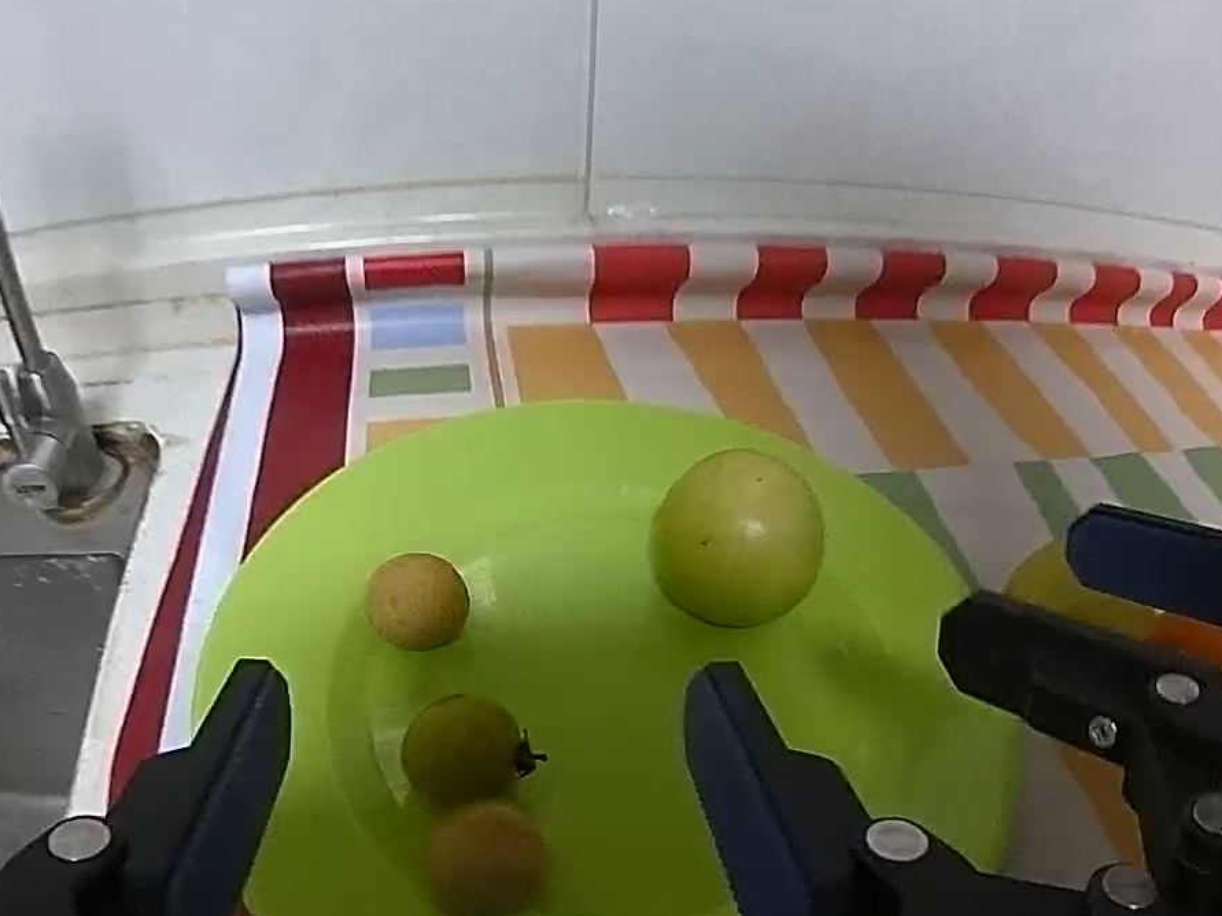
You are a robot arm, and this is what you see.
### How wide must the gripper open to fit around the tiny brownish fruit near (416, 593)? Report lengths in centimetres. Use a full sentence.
Measured across, the tiny brownish fruit near (416, 593) comes to 2.8 cm.

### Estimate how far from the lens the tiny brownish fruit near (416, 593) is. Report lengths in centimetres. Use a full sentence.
Along the camera's viewing axis, the tiny brownish fruit near (416, 593) is 22.2 cm out.

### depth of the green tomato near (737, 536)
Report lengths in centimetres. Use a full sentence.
The green tomato near (737, 536) has a depth from the camera of 21.7 cm.

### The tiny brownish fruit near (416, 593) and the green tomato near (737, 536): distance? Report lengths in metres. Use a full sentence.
The straight-line distance between the tiny brownish fruit near (416, 593) and the green tomato near (737, 536) is 0.087 m.

